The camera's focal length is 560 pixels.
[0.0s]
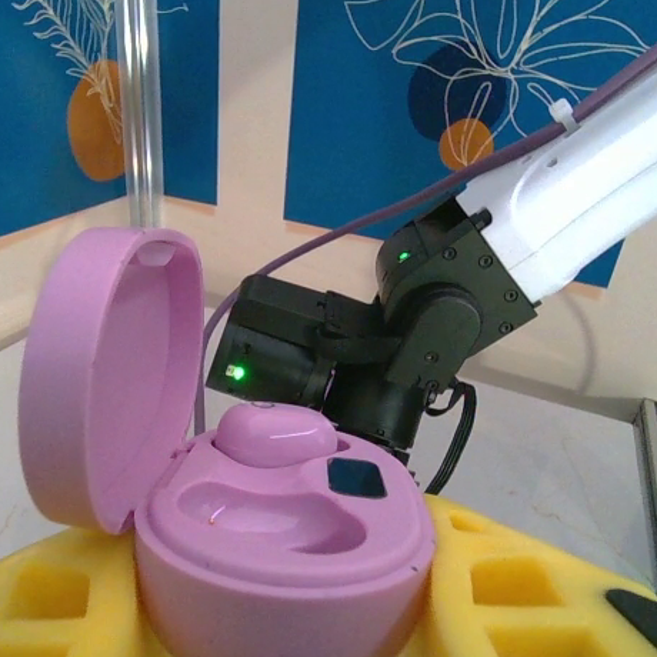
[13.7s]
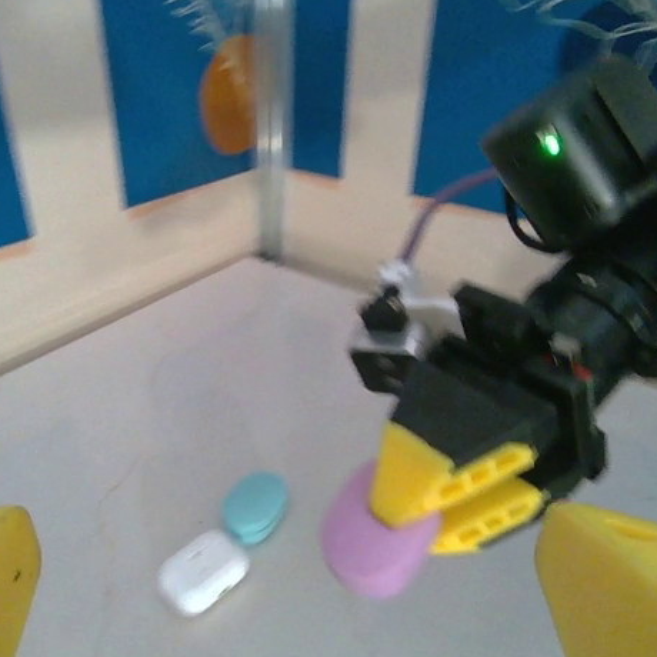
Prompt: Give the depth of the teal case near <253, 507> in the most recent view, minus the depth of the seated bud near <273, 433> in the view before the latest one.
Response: 33.5 cm

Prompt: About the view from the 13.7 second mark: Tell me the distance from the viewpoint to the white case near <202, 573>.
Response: 37.5 cm

